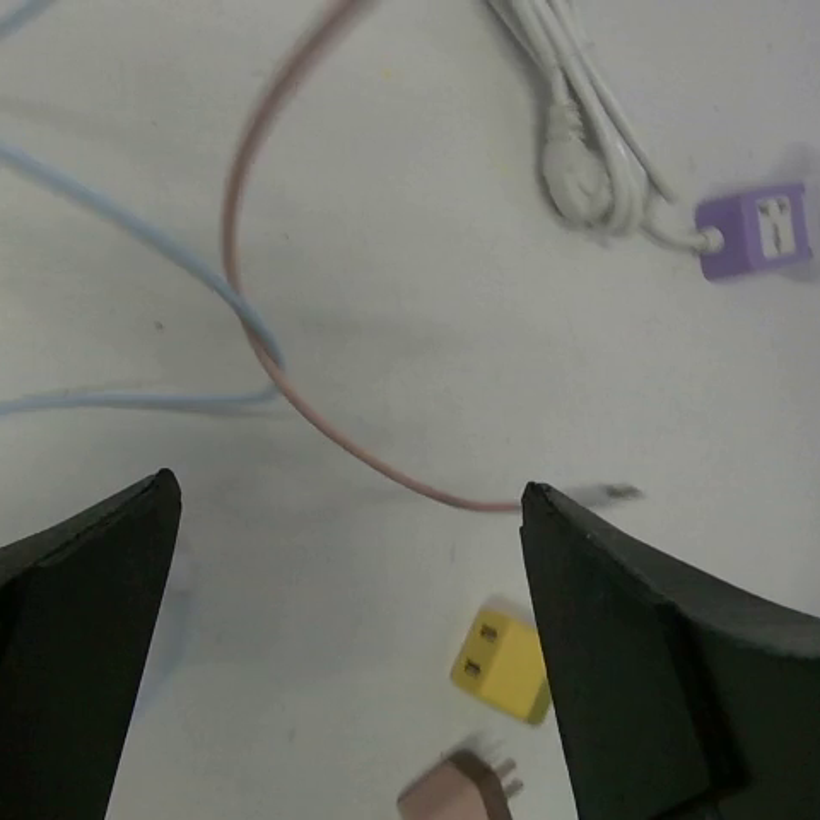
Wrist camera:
Tallying items from right to left across the image, does the purple power strip get tallied before the brown plug at (463, 786)?
Answer:
yes
If the image is turned a quarter turn clockwise, does the purple power strip end up lower or higher than the brown plug at (463, 786)?
Answer:
lower
If you rotated this photo by 180 degrees, would the brown plug at (463, 786) be the higher of the two, compared with the yellow plug at (501, 661)?
Answer:
yes
To crop the brown plug at (463, 786) out of the photo while keeping the purple power strip, which edge should you trim from: bottom or top?
Answer:
bottom
